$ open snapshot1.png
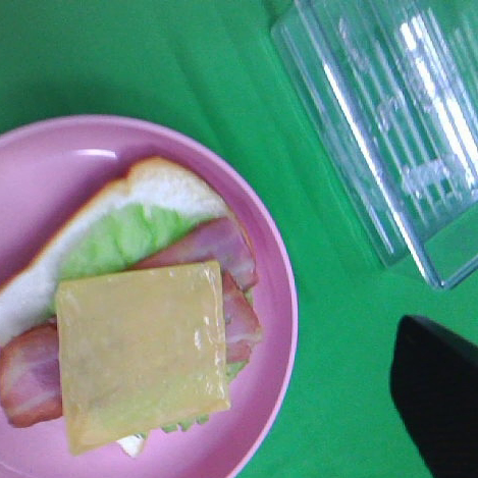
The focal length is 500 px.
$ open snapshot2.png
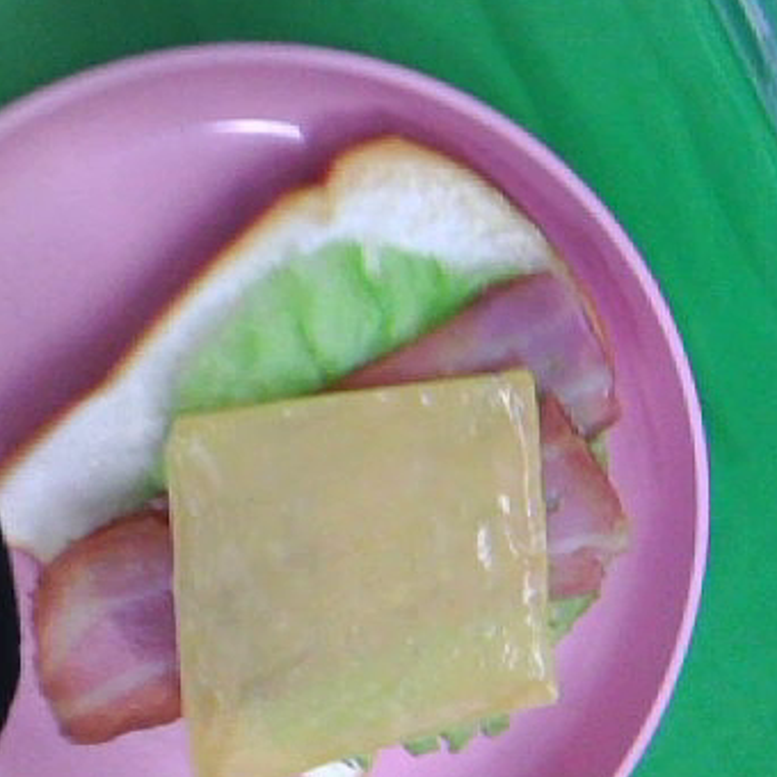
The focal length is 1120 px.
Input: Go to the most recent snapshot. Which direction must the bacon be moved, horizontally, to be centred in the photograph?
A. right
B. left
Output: A
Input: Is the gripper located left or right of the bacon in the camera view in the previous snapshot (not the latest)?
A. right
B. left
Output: A
